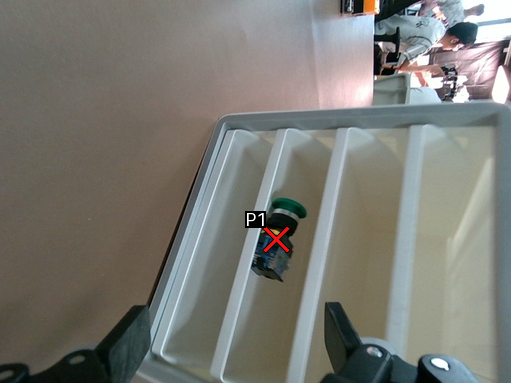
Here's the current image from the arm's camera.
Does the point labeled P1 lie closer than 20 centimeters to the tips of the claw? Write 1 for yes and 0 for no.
1
